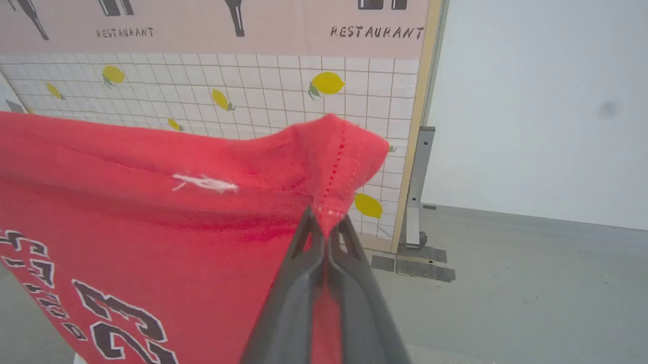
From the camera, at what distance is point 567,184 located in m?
0.903

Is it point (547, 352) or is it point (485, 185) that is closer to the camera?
point (547, 352)

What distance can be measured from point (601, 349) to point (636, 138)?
55.2cm

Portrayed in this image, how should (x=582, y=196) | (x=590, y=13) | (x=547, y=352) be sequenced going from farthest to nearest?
(x=582, y=196) > (x=547, y=352) > (x=590, y=13)

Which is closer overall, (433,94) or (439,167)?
(433,94)

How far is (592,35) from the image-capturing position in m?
0.660

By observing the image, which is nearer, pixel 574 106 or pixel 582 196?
pixel 574 106

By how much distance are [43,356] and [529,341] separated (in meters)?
1.042

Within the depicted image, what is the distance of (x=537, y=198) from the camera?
3.157 ft

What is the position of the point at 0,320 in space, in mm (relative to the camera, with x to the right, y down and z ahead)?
(-570, 244, 479)

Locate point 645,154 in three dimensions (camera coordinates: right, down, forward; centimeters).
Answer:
(85.8, -7.5, 79.0)

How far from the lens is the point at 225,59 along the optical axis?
2.300 ft

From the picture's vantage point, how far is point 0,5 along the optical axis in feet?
2.409

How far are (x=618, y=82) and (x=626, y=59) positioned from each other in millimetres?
54

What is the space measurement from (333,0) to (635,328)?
1.135 metres

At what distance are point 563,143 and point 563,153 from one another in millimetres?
32

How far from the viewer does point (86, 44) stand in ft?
2.493

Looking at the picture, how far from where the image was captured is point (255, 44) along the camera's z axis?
0.663 metres

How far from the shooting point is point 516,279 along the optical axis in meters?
0.923

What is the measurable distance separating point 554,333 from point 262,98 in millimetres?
983

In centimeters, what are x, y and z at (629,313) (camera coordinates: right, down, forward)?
(86.2, 37.0, 82.6)

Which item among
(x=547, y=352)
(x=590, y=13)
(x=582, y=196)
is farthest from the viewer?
(x=582, y=196)

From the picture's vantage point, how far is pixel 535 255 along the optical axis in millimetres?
987
